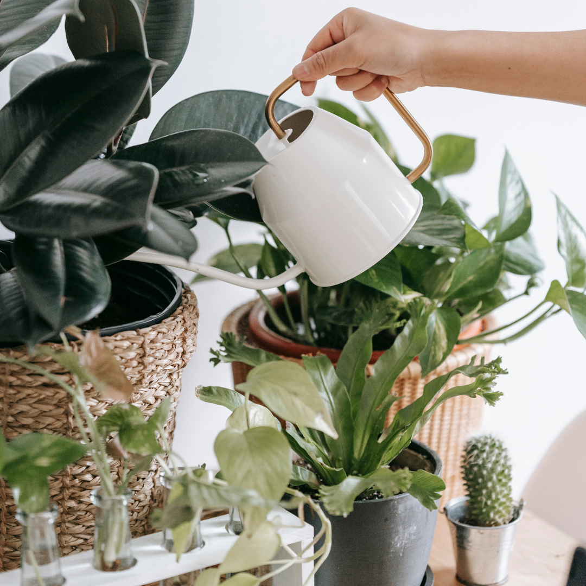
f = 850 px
How long is the gold handle seen at (386, 94) from one end to the other? Use cm.

It's about 17.2 centimetres long.

How long is the watering can seen at (324, 195) from one end to the other? Use cm.

It's about 30.5 centimetres long.

Depth reading at the watering can seen at (324, 195)? Use cm.

The watering can seen at (324, 195) sits about 79.3 centimetres away.

Depth of the gold handle seen at (386, 94) from the viewer? Use cm.

88.7 centimetres, roughly.

